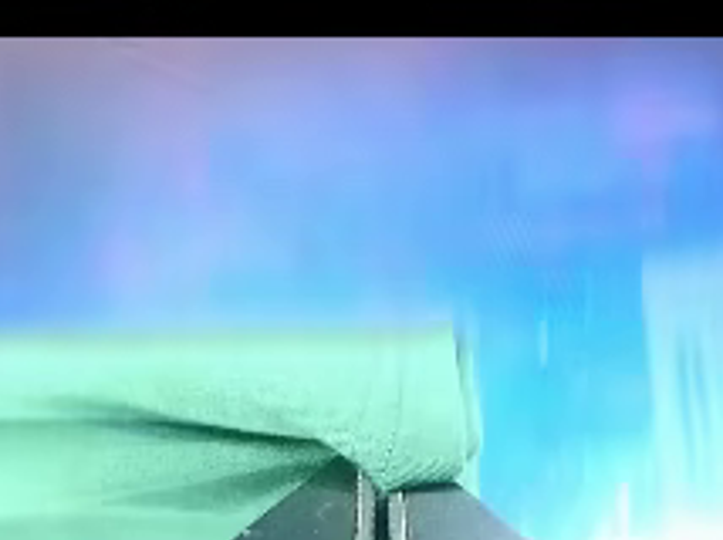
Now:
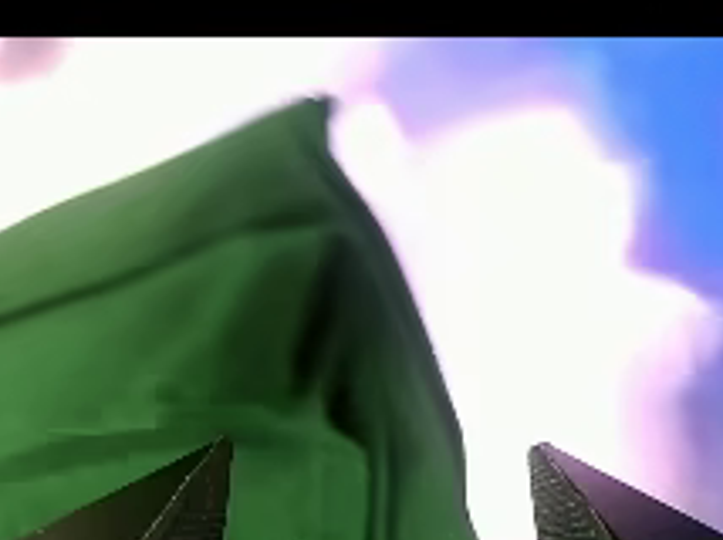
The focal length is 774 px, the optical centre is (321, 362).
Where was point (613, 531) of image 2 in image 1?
on the gripper
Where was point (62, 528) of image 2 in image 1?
on the gripper
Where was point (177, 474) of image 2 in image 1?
on the gripper
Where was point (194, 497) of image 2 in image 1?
on the gripper
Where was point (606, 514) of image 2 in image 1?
on the gripper
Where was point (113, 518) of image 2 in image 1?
on the gripper
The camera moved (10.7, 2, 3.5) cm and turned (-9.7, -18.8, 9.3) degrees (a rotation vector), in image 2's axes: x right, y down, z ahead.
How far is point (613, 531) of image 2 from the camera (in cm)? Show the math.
Same point in image 1: it moves with the camera, so can't triangulate
Depth by eye: about 13.7 cm
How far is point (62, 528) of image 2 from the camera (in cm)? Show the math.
Same point in image 1: it moves with the camera, so can't triangulate
Depth by eye: about 12.5 cm
